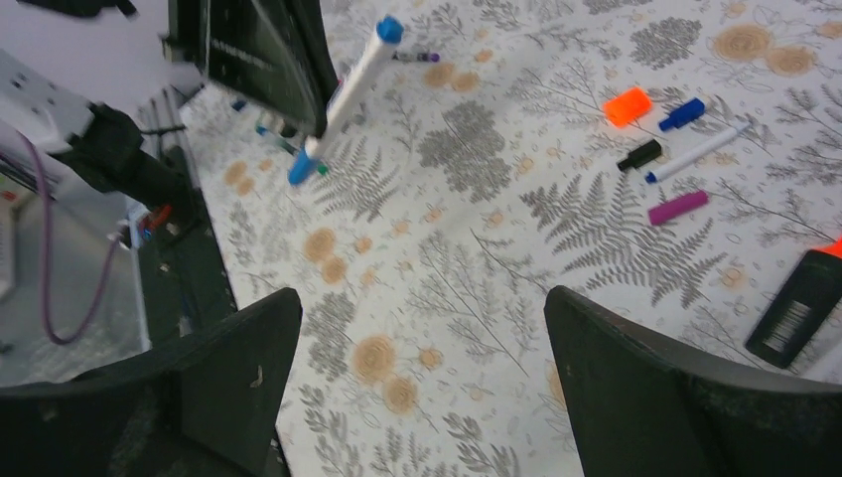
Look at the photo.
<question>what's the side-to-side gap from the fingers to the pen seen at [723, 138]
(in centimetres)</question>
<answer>Probably 23 centimetres to the right.</answer>
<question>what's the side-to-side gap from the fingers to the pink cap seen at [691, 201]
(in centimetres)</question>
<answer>Probably 20 centimetres to the right.</answer>
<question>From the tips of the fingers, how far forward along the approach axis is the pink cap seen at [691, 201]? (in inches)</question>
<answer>6 inches forward.</answer>
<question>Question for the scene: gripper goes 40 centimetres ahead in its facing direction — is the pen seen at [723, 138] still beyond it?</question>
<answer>no</answer>
